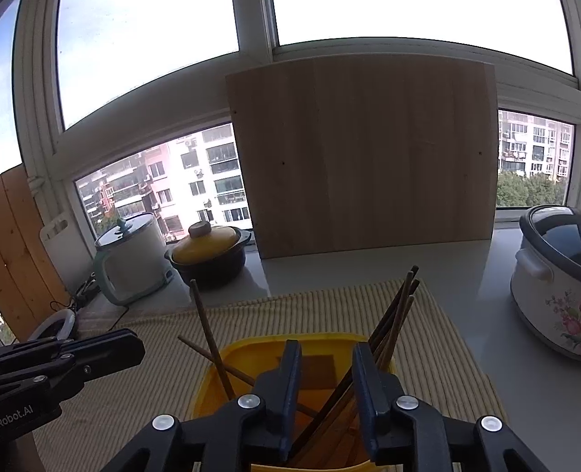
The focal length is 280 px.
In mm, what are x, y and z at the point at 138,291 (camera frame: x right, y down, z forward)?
(-350, 114, 570)

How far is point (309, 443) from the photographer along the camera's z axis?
0.625 ft

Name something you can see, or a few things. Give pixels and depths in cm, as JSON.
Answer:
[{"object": "table", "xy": [472, 295], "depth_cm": 40.0}, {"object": "striped beige cloth", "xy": [146, 377], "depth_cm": 36.4}]

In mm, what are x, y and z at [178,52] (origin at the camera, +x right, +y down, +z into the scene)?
(-268, -432, 518)

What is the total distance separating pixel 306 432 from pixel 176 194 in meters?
0.67

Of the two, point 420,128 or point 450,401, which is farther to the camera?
point 420,128

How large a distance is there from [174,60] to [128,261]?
1.526 feet

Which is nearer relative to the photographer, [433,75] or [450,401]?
[450,401]

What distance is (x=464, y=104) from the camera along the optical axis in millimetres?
446

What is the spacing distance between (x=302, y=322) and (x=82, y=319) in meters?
0.56

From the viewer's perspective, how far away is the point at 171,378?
35.8 centimetres

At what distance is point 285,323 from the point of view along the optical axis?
428 millimetres

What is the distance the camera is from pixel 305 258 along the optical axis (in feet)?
1.98

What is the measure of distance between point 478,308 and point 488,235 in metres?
0.27

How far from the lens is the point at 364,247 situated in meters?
0.60

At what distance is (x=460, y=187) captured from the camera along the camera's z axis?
515 millimetres

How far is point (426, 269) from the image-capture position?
0.49 m

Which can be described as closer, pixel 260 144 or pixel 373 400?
pixel 373 400
